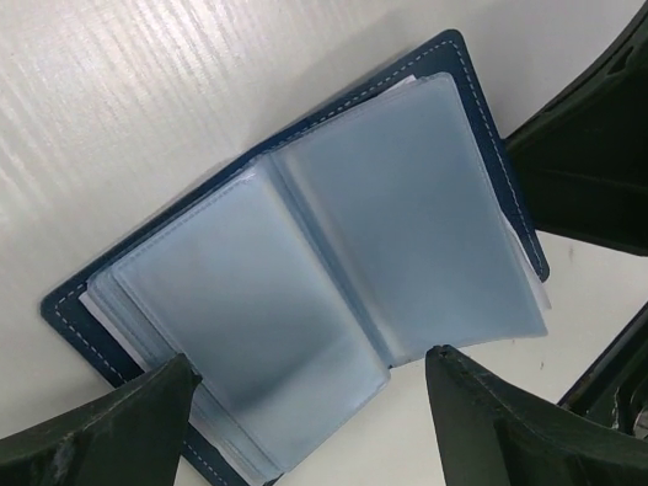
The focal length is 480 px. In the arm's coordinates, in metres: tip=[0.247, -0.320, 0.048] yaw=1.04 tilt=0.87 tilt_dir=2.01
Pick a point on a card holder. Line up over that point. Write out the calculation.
Card holder: pixel (310, 272)
Spot straight below the gripper: (289, 346)
Error right in the image ≈ 0.008 m
Error up in the image ≈ 0.024 m
Image right, in the arm's axes = (cos(yaw), sin(yaw)) = (cos(1.04), sin(1.04)) = (0.506, 0.862)
Image up, in the arm's axes = (-sin(yaw), cos(yaw)) = (-0.862, 0.506)
Move = error right * image right + error up * image up = 0.008 * (0.506, 0.862) + 0.024 * (-0.862, 0.506) = (-0.017, 0.019) m
New position = tip + move = (0.247, -0.320) + (-0.017, 0.019) = (0.230, -0.301) m
Distance to move = sqrt((-0.017)^2 + 0.019^2) = 0.025 m
Already lined up (within 0.02 m)? 0.025 >= 0.02, so no
